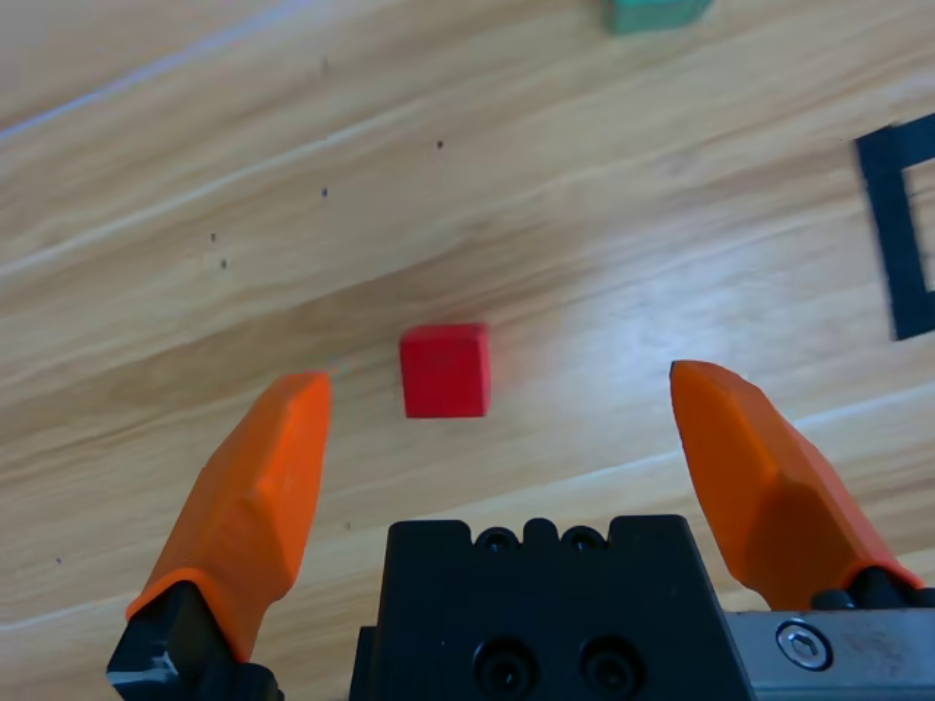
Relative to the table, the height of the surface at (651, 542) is 23.6 centimetres.
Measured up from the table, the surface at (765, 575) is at 21.2 centimetres.
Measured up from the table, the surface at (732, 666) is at 25.3 centimetres.
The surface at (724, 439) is 19.6 centimetres above the table.
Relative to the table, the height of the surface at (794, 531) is 21.6 centimetres.
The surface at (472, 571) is 24.3 centimetres above the table.
